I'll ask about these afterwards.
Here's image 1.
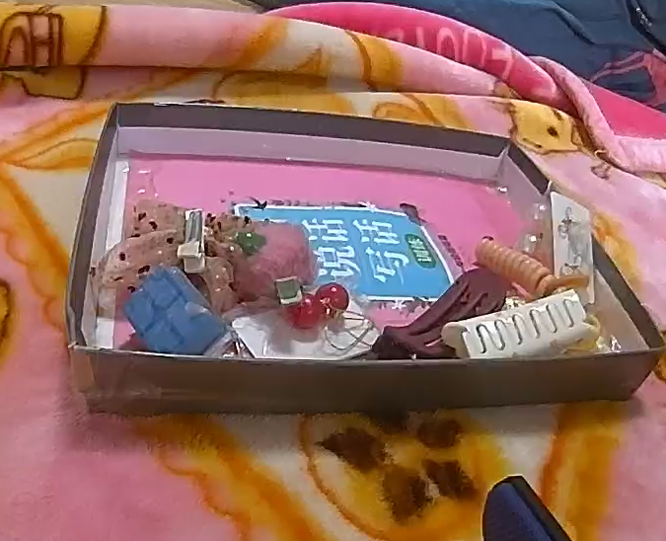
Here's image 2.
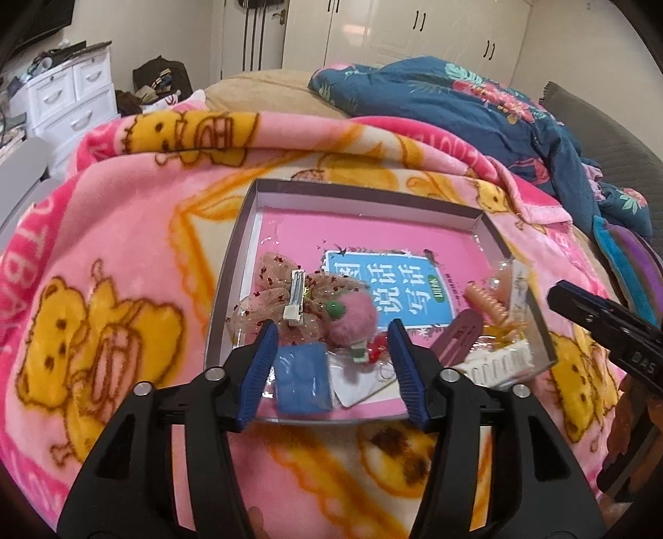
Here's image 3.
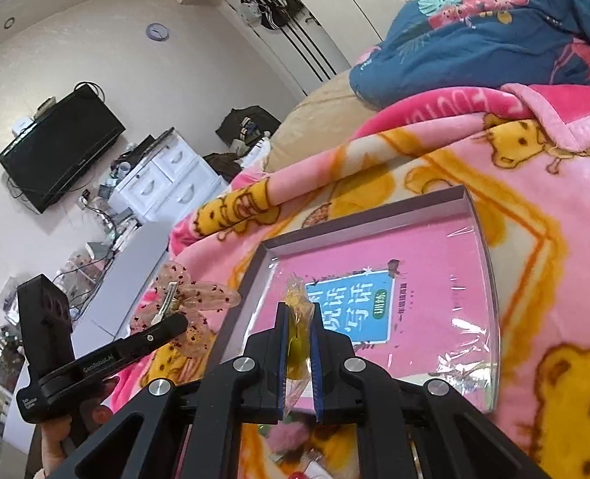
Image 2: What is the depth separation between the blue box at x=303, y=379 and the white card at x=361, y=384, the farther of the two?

3.0 centimeters farther.

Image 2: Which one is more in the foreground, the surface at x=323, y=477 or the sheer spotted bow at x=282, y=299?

The surface at x=323, y=477 is closer to the camera.

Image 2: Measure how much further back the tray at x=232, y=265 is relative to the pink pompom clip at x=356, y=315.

The tray at x=232, y=265 sits 2.8 centimeters further back.

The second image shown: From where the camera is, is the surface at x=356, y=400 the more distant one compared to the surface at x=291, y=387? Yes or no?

Yes

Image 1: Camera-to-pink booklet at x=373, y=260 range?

35.4 centimeters from the camera.

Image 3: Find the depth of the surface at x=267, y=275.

It's 41.0 centimeters away.

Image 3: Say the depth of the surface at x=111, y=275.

Somewhere near 103.0 centimeters.

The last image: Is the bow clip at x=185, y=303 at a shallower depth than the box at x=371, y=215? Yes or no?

Yes

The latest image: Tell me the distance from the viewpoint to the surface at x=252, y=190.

Roughly 50.6 centimeters from the viewpoint.

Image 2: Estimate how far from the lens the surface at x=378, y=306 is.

Estimated at 21.9 centimeters.

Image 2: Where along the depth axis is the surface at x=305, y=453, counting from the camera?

That's 13.5 centimeters.

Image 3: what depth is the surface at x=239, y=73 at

Looks like 246.5 centimeters.

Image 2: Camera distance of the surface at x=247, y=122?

30.1 centimeters or so.

